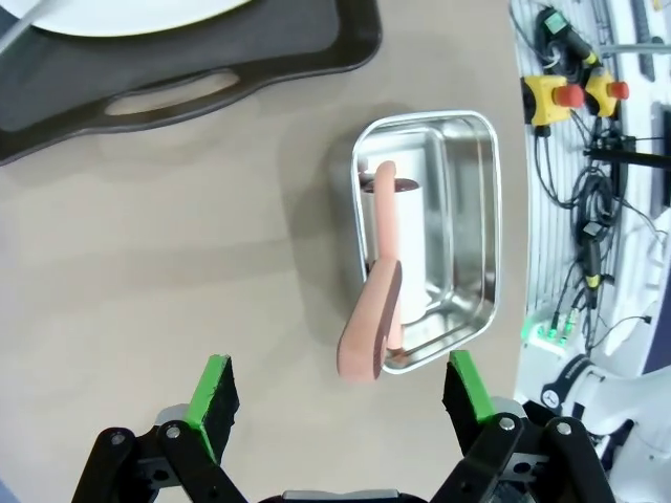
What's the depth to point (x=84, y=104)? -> around 18.4 centimetres
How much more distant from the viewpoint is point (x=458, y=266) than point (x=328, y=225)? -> around 5.2 centimetres
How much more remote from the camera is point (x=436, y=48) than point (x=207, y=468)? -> around 20.6 centimetres
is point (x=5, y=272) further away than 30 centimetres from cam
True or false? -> false
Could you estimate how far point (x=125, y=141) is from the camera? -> around 20.5 centimetres
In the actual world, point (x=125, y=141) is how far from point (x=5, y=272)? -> around 12.2 centimetres
